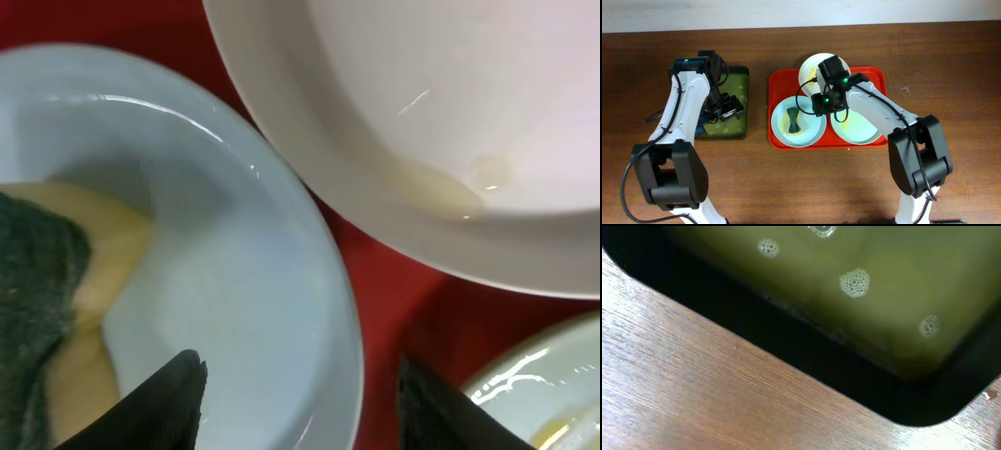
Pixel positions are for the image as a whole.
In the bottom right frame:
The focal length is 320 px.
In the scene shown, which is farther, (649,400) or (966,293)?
(649,400)

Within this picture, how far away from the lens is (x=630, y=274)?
0.499 feet

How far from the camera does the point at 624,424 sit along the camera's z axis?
272 millimetres

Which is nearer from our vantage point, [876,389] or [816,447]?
[876,389]

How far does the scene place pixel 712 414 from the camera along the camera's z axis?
0.245 metres

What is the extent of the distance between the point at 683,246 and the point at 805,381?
0.344ft

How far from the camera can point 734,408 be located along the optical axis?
23.7 cm

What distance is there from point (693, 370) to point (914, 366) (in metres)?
0.147

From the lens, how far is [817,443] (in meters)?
0.235

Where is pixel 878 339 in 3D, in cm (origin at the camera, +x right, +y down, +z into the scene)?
(4.5, 0.1, 18.3)

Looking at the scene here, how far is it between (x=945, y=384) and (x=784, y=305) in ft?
0.334

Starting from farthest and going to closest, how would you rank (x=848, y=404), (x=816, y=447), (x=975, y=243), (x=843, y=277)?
1. (x=816, y=447)
2. (x=848, y=404)
3. (x=843, y=277)
4. (x=975, y=243)

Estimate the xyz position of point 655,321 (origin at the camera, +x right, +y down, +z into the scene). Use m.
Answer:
(-0.090, -0.010, 0.216)

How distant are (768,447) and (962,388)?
154 millimetres

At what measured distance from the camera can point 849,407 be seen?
21.4 centimetres

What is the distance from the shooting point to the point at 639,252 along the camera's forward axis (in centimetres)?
16.3

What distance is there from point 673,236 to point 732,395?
10.7cm

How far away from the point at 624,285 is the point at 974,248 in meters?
0.199

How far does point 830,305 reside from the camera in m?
0.181

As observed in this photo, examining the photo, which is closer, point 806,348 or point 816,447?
point 806,348

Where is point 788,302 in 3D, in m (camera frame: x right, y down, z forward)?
(-0.006, -0.020, 0.187)

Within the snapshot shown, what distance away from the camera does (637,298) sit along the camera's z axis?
212 millimetres

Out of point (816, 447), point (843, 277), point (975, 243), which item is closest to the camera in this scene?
point (975, 243)
